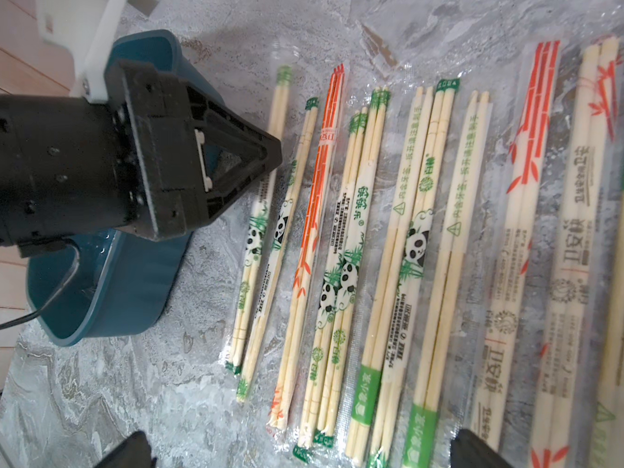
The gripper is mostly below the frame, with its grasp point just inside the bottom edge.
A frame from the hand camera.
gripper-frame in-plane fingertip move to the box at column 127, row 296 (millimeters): left by 136; down by 34
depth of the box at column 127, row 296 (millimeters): 237
